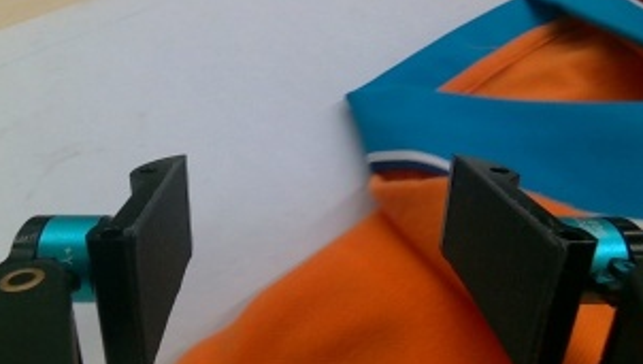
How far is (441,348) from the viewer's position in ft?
0.464

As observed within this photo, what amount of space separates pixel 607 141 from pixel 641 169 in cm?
1.5

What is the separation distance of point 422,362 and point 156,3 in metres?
0.222

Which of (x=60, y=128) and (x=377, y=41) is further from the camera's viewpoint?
(x=377, y=41)

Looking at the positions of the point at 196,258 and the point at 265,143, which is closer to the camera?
the point at 196,258

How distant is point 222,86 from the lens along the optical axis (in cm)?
21.9

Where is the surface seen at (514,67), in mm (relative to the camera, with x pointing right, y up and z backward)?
(96, 58, -241)

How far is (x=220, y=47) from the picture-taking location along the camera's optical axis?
0.764 ft

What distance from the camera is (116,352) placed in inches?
3.01

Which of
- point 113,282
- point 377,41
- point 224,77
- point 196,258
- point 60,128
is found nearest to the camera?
point 113,282

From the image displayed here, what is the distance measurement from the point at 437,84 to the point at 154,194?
0.564ft

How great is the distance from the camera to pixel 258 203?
18.5 cm

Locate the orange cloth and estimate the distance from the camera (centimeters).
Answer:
(337, 345), 13.8 centimeters

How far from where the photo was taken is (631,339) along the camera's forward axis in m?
0.071

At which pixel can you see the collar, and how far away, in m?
[561, 130], 0.187 m

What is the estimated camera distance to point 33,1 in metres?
0.248

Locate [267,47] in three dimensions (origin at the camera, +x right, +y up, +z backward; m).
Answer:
(-0.028, 0.069, -0.237)

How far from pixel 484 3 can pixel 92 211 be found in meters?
0.247

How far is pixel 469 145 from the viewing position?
188 millimetres
